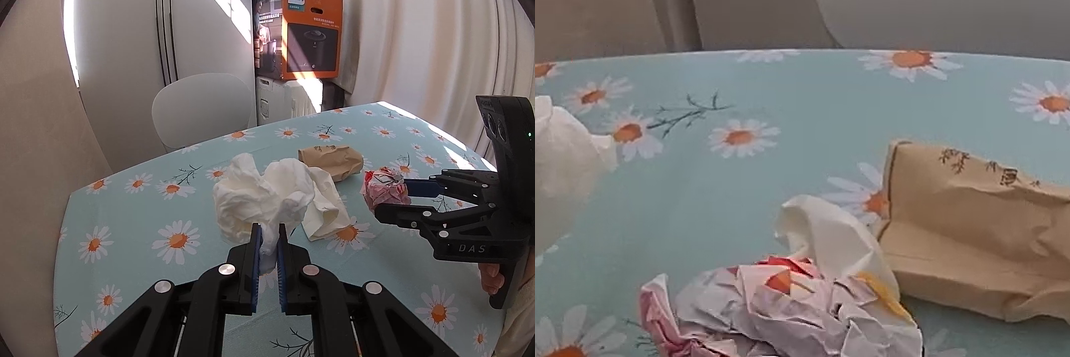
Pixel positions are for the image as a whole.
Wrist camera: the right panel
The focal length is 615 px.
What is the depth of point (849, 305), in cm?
10.9
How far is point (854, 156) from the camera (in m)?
0.307
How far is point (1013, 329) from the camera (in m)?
0.214
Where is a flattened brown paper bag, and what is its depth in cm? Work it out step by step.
Position in the image: (991, 237)
Endpoints: (978, 314), (1014, 169)
Size in the image = √((1014 - 978)² + (314 - 169)²) = 149 px
True size ≈ 5.1 cm
Distance = focal length × true size / size in the image = 615 × 5.1 / 149 = 21.1 cm
